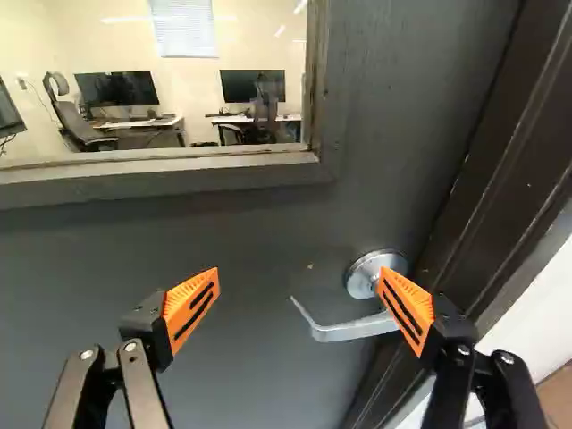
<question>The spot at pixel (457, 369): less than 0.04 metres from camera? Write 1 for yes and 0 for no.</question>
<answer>0</answer>
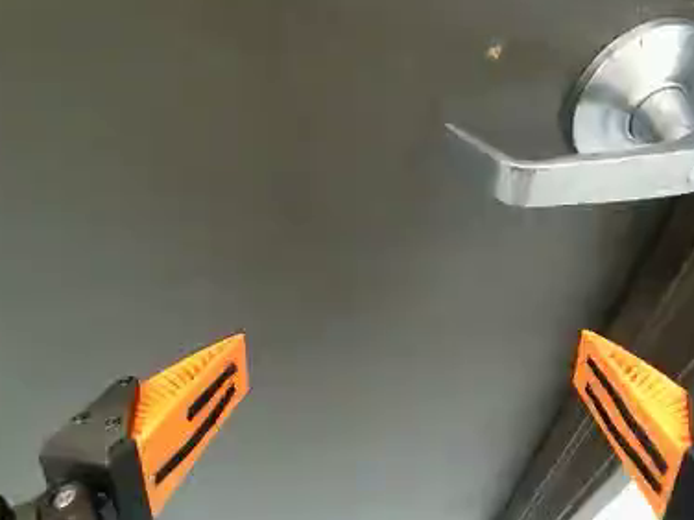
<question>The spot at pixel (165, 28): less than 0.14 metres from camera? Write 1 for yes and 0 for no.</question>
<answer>0</answer>
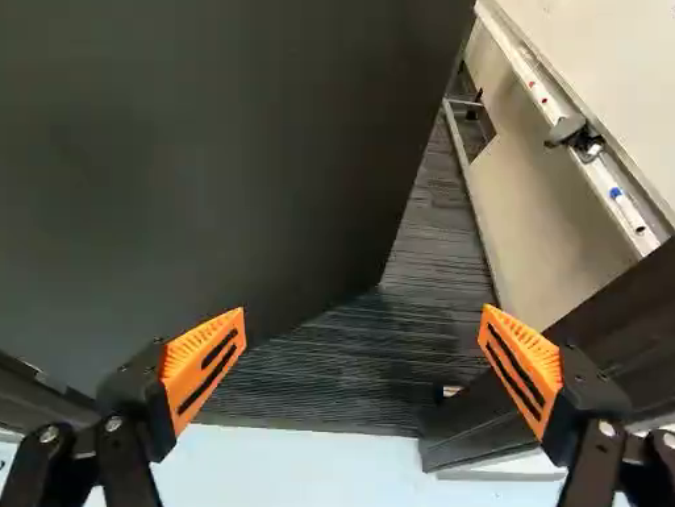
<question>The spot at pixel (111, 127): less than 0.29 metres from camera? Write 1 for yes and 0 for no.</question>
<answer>0</answer>
